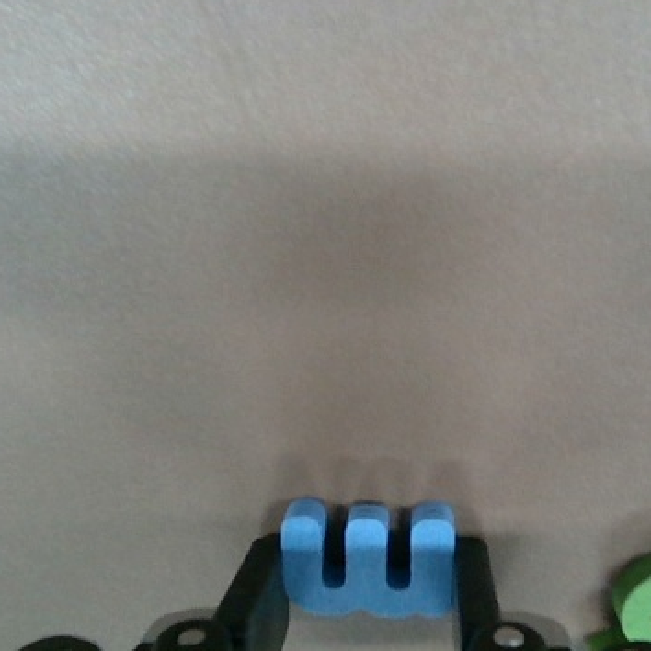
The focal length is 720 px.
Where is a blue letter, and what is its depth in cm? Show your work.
Position in the image: (368, 552)
Endpoints: (281, 557), (454, 561)
Span in pixels = √((454 − 281)² + (561 − 557)²) = 173 px
True span ≈ 3.5 cm
Distance from the camera = focal length × true span ÷ span in pixels = 720 × 3.5 ÷ 173 = 14.6 cm
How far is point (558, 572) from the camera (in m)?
0.16
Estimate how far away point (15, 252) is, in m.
0.14
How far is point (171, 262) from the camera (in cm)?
14.0
